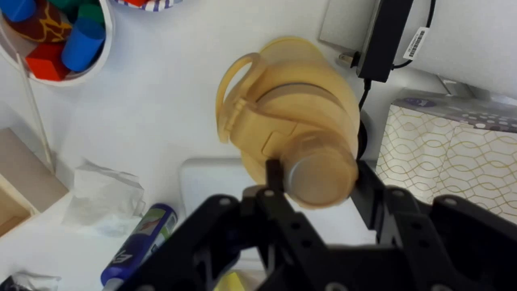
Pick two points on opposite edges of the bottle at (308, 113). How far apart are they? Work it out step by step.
Actual size ≈ 8.6 cm
Endpoints: (245, 168), (346, 82)
Size in the image = √((346 − 245)² + (168 − 82)²) = 133 px
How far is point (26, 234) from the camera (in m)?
0.546
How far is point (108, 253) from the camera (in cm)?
54.6
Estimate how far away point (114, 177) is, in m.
0.472
